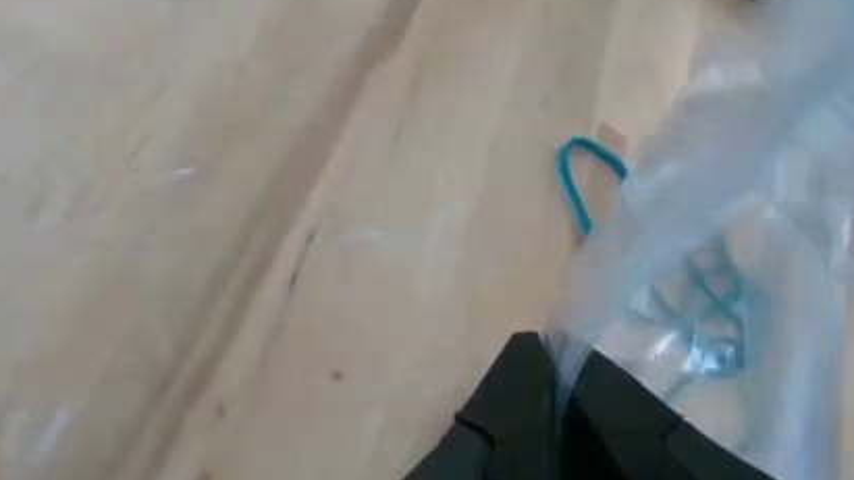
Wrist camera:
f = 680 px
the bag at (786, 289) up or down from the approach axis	Down
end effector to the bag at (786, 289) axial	0.203 meters
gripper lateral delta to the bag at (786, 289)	Right by 0.133 meters
